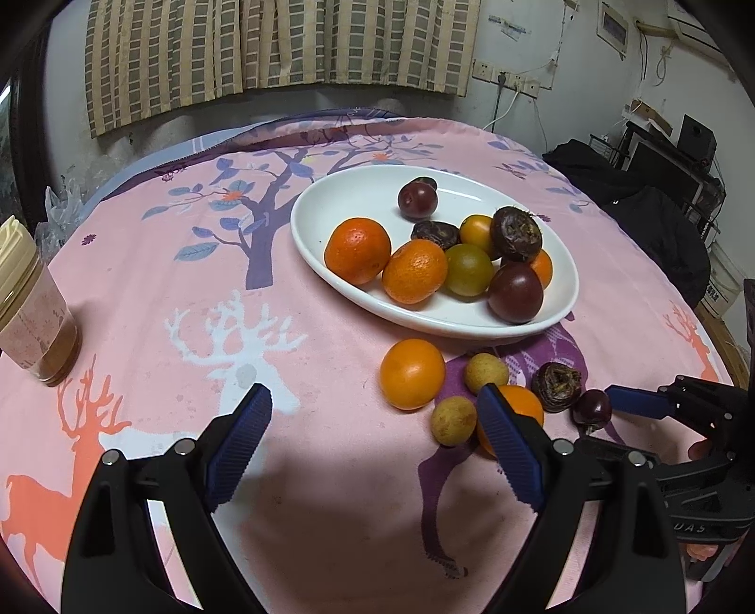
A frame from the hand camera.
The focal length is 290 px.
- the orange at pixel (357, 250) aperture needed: 1.5 inches.
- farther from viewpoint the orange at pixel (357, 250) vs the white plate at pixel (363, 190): The white plate.
